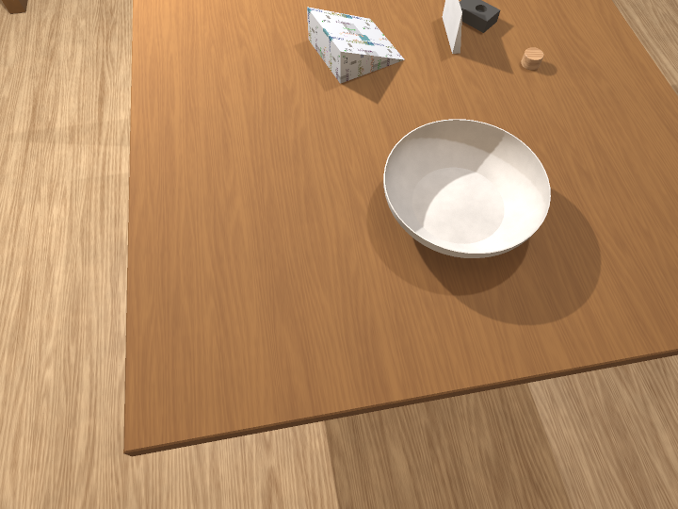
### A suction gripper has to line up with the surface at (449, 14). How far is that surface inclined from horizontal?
90 deg

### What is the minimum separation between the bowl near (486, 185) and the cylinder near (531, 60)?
20 centimeters

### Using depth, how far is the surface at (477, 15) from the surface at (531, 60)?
13 centimeters

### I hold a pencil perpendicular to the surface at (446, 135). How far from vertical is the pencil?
58 deg

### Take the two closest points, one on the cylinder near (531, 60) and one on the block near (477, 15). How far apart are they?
8 centimeters

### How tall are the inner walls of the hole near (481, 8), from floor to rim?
1 centimeter

